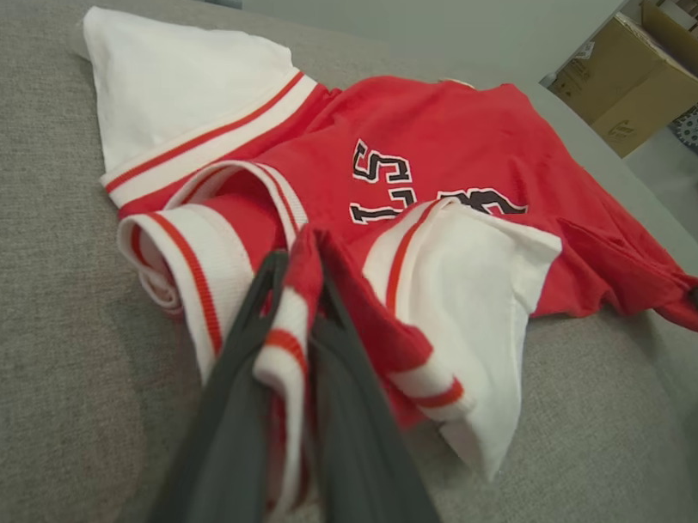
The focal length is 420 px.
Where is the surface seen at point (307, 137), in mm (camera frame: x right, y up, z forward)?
(-20, 59, 197)

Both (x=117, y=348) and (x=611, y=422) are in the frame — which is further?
(x=611, y=422)

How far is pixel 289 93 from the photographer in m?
0.211

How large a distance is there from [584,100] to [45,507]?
1.238 metres

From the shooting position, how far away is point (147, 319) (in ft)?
0.434

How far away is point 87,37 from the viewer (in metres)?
0.173

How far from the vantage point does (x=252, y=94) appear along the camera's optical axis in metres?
0.198

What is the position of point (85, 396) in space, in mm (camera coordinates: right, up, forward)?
(-76, -40, 112)

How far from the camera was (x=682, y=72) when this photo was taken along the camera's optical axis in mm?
1004

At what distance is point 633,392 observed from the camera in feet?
0.868

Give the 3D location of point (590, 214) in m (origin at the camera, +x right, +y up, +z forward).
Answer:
(0.155, 0.031, 0.298)

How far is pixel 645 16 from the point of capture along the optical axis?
1132mm

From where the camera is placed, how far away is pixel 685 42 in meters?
1.080

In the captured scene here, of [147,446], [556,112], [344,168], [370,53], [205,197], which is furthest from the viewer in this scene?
[556,112]

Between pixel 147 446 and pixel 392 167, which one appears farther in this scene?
pixel 392 167

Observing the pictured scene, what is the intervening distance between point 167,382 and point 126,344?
0.058 feet

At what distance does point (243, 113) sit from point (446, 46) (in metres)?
0.736

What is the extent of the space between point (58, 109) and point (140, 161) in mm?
46

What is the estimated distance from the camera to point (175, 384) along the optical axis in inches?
5.03

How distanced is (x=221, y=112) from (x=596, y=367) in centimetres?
24.0

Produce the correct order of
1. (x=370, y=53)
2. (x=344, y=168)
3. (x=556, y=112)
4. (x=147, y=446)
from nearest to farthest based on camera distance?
(x=147, y=446)
(x=344, y=168)
(x=370, y=53)
(x=556, y=112)

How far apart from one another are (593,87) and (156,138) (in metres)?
1.151

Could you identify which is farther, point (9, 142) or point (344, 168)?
point (344, 168)
